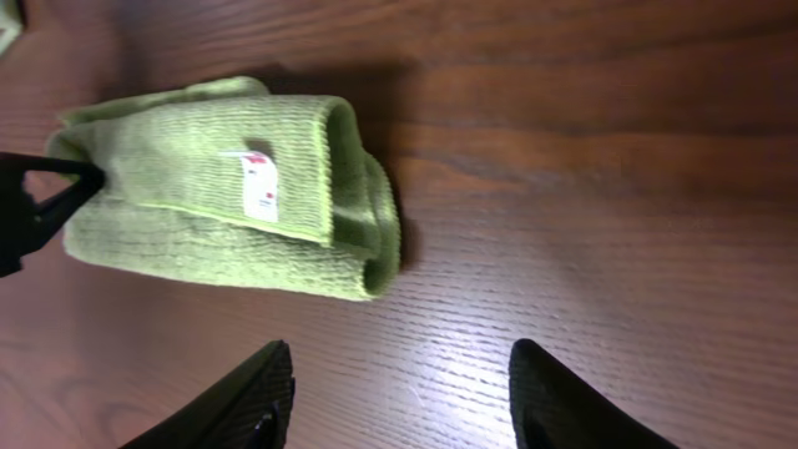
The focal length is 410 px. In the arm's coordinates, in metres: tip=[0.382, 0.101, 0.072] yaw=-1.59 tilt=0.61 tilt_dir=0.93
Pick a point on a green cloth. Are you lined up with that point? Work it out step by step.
Green cloth: pixel (165, 226)
Where the gripper would land if lowered straight down: (496, 292)
Error right in the picture ~ -0.201 m
Error up in the picture ~ 0.018 m
Picture right, in the arm's axes = (cos(yaw), sin(yaw)) = (cos(-1.59), sin(-1.59)) = (-0.019, -1.000)
Picture up, in the arm's axes = (-sin(yaw), cos(yaw)) = (1.000, -0.019)
Move = error right * picture right + error up * picture up = -0.201 * (-0.019, -1.000) + 0.018 * (1.000, -0.019) = (0.022, 0.201) m
Target = tip + move = (0.382, 0.101) + (0.022, 0.201) = (0.404, 0.302) m
Length of the move = sqrt(0.022**2 + 0.201**2) = 0.202 m
Lined up (within 0.02 m)? 0.202 >= 0.02, so no
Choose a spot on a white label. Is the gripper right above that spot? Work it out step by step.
White label: pixel (258, 166)
Where the gripper would land if lowered straight down: (496, 292)
Error right in the picture ~ -0.099 m
Error up in the picture ~ 0.051 m
Picture right, in the arm's axes = (cos(yaw), sin(yaw)) = (cos(-1.59), sin(-1.59)) = (-0.019, -1.000)
Picture up, in the arm's axes = (-sin(yaw), cos(yaw)) = (1.000, -0.019)
Move = error right * picture right + error up * picture up = -0.099 * (-0.019, -1.000) + 0.051 * (1.000, -0.019) = (0.053, 0.098) m
Target = tip + move = (0.382, 0.101) + (0.053, 0.098) = (0.435, 0.199) m
Length of the move = sqrt(0.053**2 + 0.098**2) = 0.111 m
Lined up (within 0.02 m)? 0.111 >= 0.02, so no
